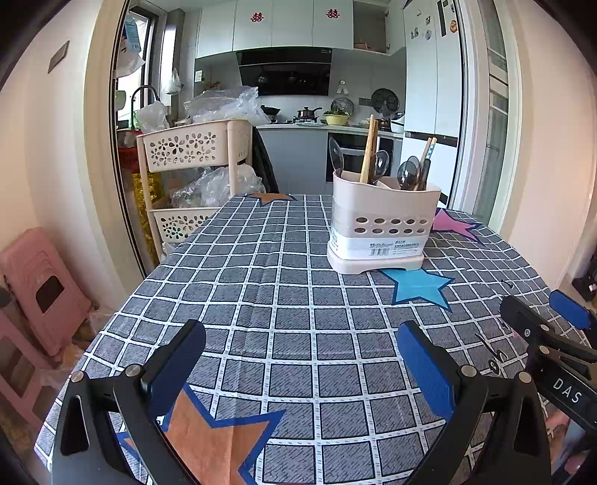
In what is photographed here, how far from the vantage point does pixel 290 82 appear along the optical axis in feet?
6.057

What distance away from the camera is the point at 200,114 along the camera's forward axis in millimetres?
574

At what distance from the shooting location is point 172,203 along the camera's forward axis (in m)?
0.721

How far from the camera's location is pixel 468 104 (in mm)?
449

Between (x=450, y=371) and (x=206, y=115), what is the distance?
0.780 metres

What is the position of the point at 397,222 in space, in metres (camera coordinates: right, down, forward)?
(0.130, -0.045, 0.291)

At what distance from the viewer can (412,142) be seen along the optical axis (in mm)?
1206

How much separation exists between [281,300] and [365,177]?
211 millimetres

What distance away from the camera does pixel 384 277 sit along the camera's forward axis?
0.318 metres

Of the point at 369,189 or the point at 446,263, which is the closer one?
the point at 369,189

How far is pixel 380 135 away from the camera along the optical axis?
5.659 feet

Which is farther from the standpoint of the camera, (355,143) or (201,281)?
(355,143)

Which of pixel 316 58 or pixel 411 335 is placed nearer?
pixel 411 335

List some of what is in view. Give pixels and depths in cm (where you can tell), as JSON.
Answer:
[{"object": "cream utensil holder", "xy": [383, 224], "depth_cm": 28.9}, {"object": "checked tablecloth", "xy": [291, 299], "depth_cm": 27.9}, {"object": "cream tiered basket cart", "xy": [194, 175]}]

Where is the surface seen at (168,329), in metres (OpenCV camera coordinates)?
(-0.152, 0.085, 0.224)

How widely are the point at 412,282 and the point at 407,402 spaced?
0.188 metres

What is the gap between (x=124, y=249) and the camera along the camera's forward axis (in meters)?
0.721

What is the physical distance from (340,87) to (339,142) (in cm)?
81.1
